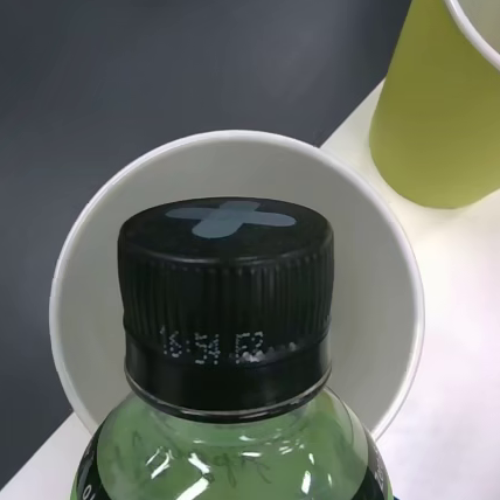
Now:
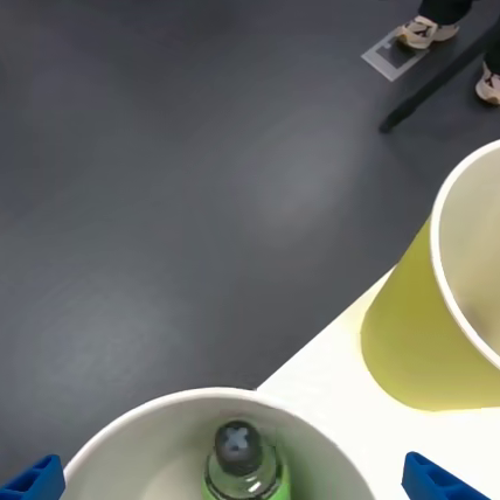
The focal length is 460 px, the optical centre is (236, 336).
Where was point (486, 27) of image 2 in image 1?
out of view
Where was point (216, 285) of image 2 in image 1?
hidden
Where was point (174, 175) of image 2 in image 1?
[159, 42]
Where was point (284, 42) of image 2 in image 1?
out of view
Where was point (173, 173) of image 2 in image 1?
[158, 39]
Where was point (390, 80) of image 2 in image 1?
out of view
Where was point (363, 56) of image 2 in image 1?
out of view
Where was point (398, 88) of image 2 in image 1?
out of view
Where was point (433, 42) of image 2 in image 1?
out of view
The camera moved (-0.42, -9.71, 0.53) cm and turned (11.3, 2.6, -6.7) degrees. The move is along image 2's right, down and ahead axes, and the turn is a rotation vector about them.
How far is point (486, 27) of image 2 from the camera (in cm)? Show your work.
Match in image 1: out of view, so can't triangulate
Estimated depth ≈ 180.9 cm
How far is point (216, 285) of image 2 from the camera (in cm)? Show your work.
Match in image 1: hidden, so can't triangulate
Estimated depth ≈ 138.4 cm
